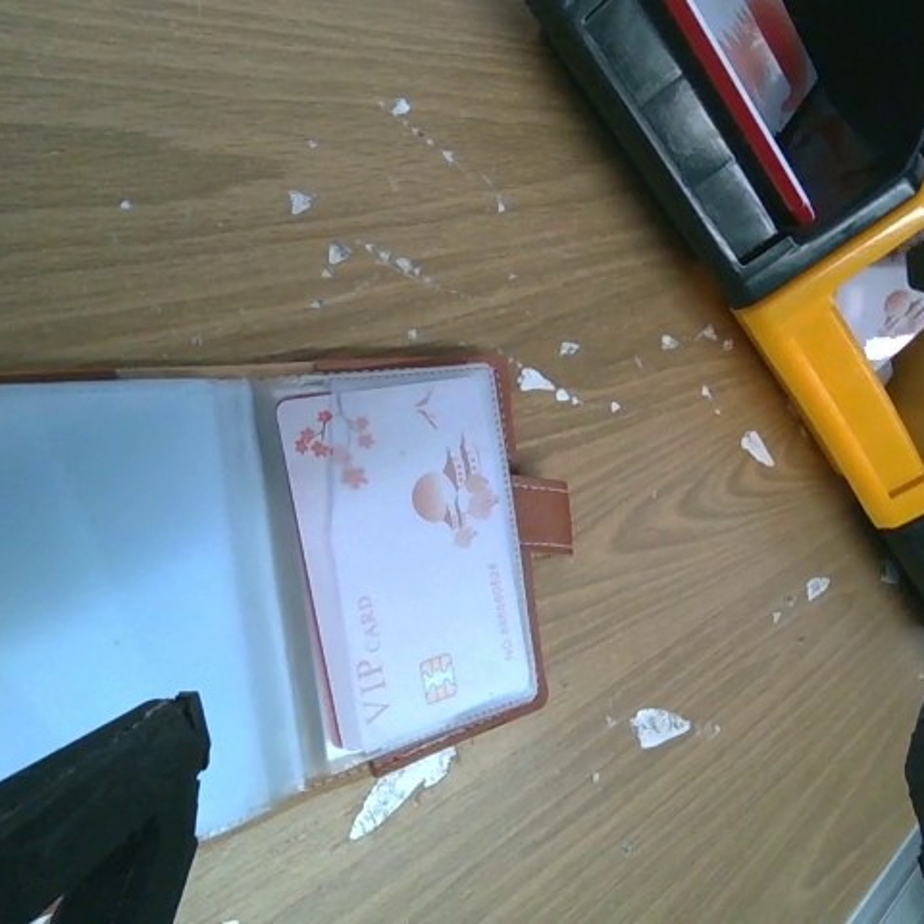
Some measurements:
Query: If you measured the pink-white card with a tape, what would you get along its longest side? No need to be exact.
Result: 0.10 metres
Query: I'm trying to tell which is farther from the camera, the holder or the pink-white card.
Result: The pink-white card
